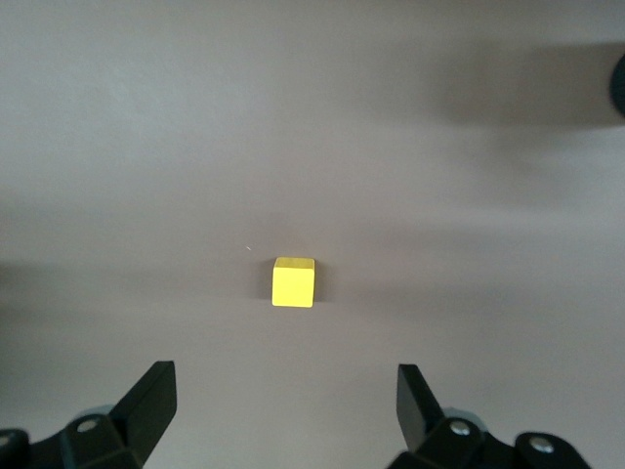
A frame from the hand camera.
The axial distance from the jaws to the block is 29 centimetres.
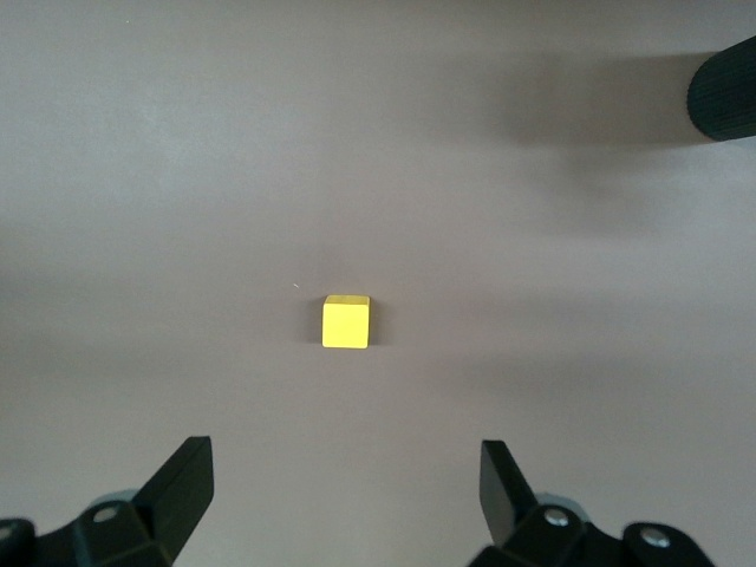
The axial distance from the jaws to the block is 33 centimetres.
